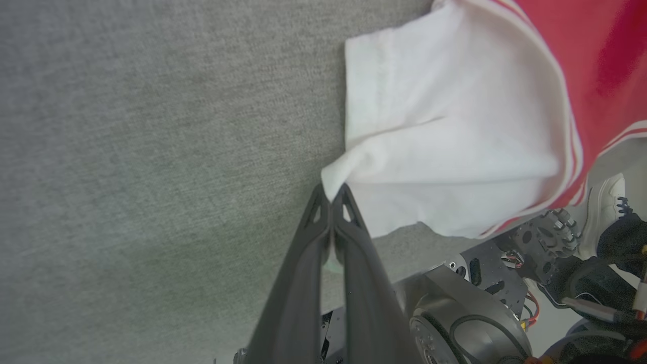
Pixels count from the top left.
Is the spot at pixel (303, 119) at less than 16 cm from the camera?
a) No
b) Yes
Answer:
b) Yes
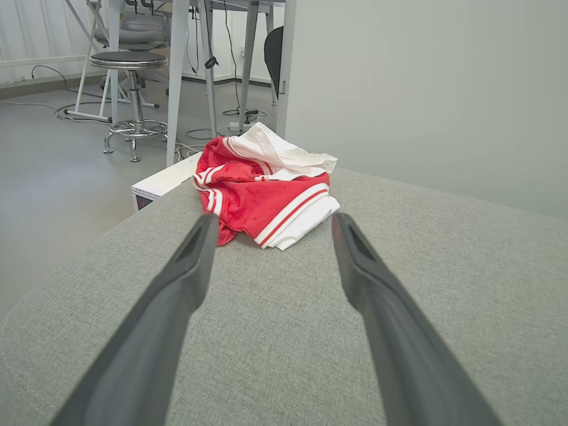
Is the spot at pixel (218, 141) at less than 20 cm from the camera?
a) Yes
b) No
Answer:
b) No
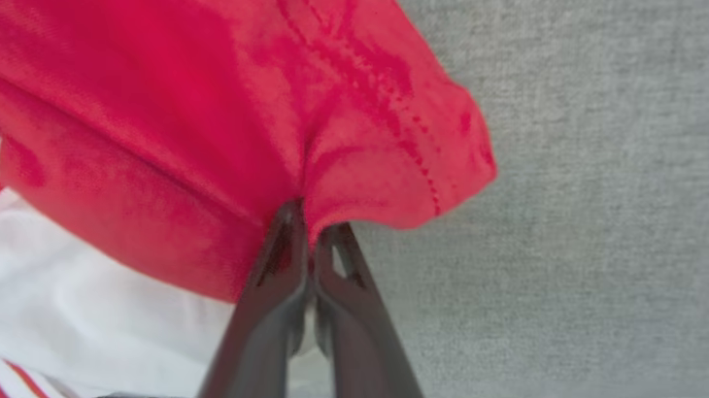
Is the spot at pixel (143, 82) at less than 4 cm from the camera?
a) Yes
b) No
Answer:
b) No
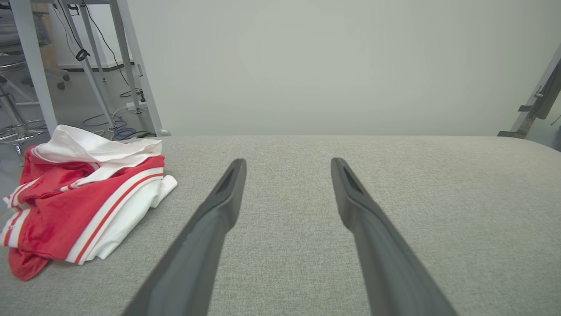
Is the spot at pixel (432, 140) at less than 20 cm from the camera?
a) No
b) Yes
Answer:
a) No
